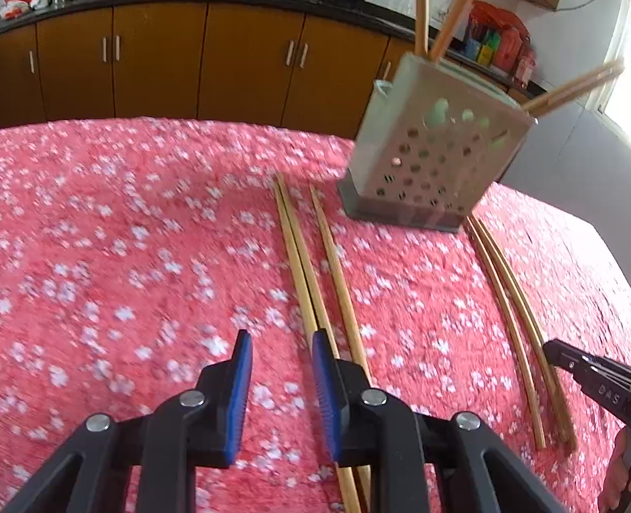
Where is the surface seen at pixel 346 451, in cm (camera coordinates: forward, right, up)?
(6.5, 0.9, -4.7)

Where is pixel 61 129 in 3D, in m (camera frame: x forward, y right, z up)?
(0.244, -0.280, 0.148)

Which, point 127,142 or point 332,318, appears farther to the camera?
point 127,142

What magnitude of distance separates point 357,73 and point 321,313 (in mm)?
1314

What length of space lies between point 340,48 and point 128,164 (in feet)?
3.904

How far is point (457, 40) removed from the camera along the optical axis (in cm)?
153.9

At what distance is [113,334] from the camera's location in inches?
5.48

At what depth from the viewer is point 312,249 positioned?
0.224 meters

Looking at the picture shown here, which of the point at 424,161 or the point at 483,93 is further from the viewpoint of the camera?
the point at 424,161

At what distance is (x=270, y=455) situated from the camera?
0.126 m

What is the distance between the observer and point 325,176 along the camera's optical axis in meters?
0.293

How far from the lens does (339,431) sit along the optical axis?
0.070 m

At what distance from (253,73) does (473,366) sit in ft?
4.190

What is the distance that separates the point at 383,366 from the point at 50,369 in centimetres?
19.0

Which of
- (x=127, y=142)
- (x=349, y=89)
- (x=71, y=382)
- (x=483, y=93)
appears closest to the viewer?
(x=71, y=382)

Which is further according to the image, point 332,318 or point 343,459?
point 332,318

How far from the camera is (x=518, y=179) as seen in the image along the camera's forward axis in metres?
1.706

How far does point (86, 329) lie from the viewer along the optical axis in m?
0.135

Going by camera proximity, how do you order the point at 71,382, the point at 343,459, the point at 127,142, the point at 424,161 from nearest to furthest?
1. the point at 343,459
2. the point at 71,382
3. the point at 424,161
4. the point at 127,142

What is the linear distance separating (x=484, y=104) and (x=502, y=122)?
0.090ft

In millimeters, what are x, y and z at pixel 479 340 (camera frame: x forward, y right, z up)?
(209, 127, -62)

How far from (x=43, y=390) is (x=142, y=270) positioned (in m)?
0.097

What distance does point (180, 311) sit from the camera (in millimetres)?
162
